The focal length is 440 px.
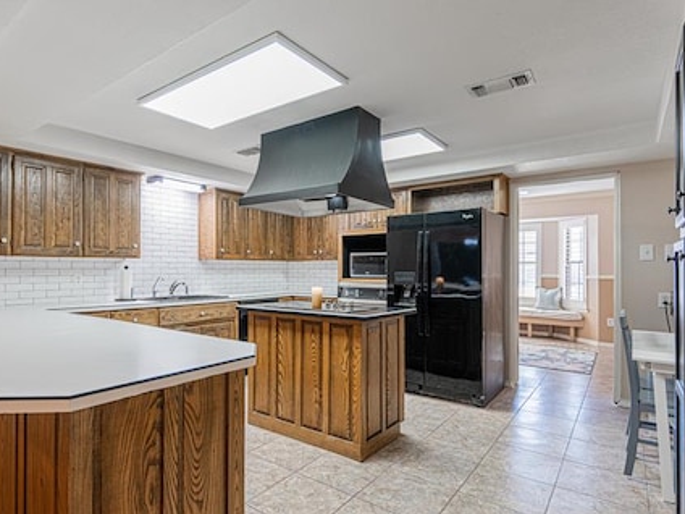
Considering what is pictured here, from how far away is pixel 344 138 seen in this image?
3216 mm

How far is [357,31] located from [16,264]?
10.9 ft

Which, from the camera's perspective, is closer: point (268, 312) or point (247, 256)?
point (268, 312)

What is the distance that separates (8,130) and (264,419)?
8.95 ft

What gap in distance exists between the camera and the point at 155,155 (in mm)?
4163

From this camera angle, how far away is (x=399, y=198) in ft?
17.0

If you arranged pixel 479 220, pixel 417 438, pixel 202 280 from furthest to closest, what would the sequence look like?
pixel 202 280 → pixel 479 220 → pixel 417 438

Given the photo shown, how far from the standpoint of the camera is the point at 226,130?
11.7ft

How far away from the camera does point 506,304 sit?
488 centimetres

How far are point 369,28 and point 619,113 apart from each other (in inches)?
93.6

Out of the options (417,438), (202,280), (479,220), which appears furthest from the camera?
(202,280)

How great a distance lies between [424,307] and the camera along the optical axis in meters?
4.39

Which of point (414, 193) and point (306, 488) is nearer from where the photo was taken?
point (306, 488)

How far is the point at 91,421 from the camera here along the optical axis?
1.20 m

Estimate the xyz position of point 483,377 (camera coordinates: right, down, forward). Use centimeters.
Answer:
(126, 111, 412)

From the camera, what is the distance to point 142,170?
13.6ft

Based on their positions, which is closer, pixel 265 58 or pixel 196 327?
pixel 265 58

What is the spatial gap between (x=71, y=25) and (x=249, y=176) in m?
3.59

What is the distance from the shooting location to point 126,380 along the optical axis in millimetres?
1198

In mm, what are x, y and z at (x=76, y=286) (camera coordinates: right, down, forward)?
(-2516, 284, 3876)

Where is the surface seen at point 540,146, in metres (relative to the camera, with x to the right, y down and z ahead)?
(1.79, -1.01, 4.27)

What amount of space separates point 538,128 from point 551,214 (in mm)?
4765

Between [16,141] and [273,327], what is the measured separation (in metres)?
2.41
